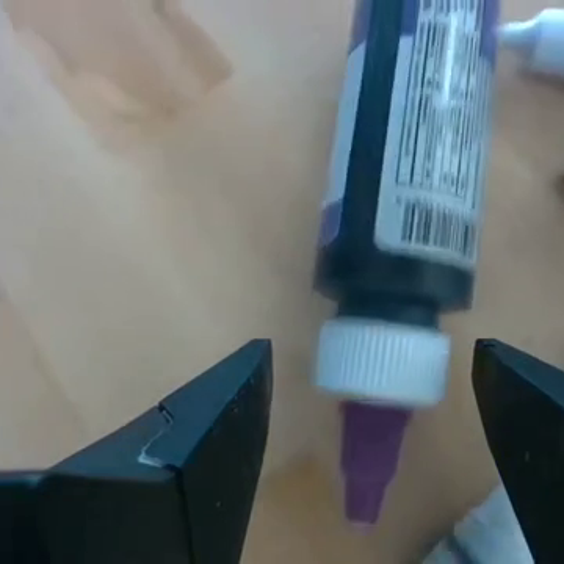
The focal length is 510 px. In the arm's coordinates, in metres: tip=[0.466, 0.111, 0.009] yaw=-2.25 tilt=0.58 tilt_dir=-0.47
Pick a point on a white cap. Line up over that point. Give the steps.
White cap: at (381, 359)
Where the gripper would land: (386, 369)
Gap right in the picture: about 0.000 m
Gap up in the picture: about 0.001 m
Picture right, in the arm's axes = (cos(yaw), sin(yaw)) = (cos(-2.25), sin(-2.25)) = (-0.628, -0.778)
Picture up, in the arm's axes = (-sin(yaw), cos(yaw)) = (0.778, -0.628)
Move = gap right * picture right + gap up * picture up = 0.000 * (-0.628, -0.778) + 0.001 * (0.778, -0.628) = (0.001, -0.001) m
Goal = tip + move = (0.466, 0.111) + (0.001, -0.001) = (0.467, 0.110) m
Length of the move = sqrt(0.001^2 + (-0.001)^2) = 0.001 m
Lined up before the move (within 0.02 m)? 0.001 < 0.02, so yes
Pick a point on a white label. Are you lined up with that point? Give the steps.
White label: at (437, 126)
Where the gripper would land: (386, 369)
Gap right in the picture: about 0.012 m
Gap up in the picture: about 0.046 m
Picture right, in the arm's axes = (cos(yaw), sin(yaw)) = (cos(-2.25), sin(-2.25)) = (-0.628, -0.778)
Picture up, in the arm's axes = (-sin(yaw), cos(yaw)) = (0.778, -0.628)
Move = gap right * picture right + gap up * picture up = 0.012 * (-0.628, -0.778) + 0.046 * (0.778, -0.628) = (0.028, -0.038) m
Goal = tip + move = (0.466, 0.111) + (0.028, -0.038) = (0.494, 0.073) m
Length of the move = sqrt(0.028^2 + (-0.038)^2) = 0.047 m
Lined up (within 0.02 m)? 0.047 >= 0.02, so no
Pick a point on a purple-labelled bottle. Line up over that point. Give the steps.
Purple-labelled bottle: at (409, 149)
Where the gripper would land: (386, 369)
Gap right in the picture: about 0.007 m
Gap up in the picture: about 0.041 m
Picture right, in the arm's axes = (cos(yaw), sin(yaw)) = (cos(-2.25), sin(-2.25)) = (-0.628, -0.778)
Picture up, in the arm's axes = (-sin(yaw), cos(yaw)) = (0.778, -0.628)
Move = gap right * picture right + gap up * picture up = 0.007 * (-0.628, -0.778) + 0.041 * (0.778, -0.628) = (0.028, -0.031) m
Goal = tip + move = (0.466, 0.111) + (0.028, -0.031) = (0.494, 0.080) m
Length of the move = sqrt(0.028^2 + (-0.031)^2) = 0.042 m
Lined up before the move (within 0.02 m)? 0.042 >= 0.02, so no
